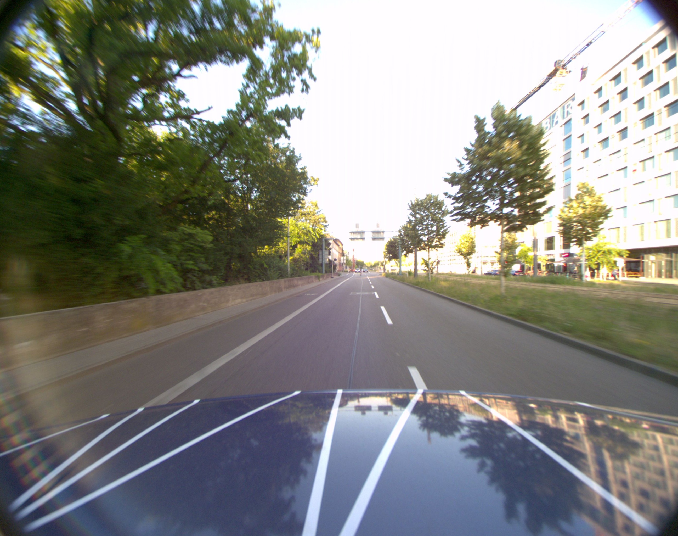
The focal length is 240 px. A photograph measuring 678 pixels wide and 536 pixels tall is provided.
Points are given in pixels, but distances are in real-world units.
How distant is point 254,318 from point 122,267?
3.91m

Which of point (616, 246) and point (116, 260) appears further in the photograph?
point (616, 246)

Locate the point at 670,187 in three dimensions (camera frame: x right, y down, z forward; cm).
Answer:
(4009, -1010, 2893)

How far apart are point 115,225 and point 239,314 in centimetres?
442

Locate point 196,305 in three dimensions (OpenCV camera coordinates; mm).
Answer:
(-4582, 1114, 7568)

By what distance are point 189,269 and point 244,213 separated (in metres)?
6.92

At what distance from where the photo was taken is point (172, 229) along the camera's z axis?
33.2ft

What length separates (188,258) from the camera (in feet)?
31.4

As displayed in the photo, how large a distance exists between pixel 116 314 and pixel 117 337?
1.61 ft

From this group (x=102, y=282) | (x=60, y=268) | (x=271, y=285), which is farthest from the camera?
(x=271, y=285)

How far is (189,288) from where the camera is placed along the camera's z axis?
29.2ft

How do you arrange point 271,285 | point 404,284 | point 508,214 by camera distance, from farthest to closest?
point 404,284, point 271,285, point 508,214

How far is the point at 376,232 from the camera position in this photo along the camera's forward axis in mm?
34132

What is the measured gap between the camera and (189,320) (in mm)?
7266

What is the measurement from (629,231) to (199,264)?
172ft

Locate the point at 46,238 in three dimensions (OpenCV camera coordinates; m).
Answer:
(-5.91, -0.64, 4.79)

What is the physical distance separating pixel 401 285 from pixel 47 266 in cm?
2044

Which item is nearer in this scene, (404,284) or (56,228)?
(56,228)

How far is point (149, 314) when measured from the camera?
593 cm

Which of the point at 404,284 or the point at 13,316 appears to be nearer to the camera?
the point at 13,316

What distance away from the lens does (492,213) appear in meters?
9.35

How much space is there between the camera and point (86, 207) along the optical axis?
16.9 ft

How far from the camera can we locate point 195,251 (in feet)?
30.3
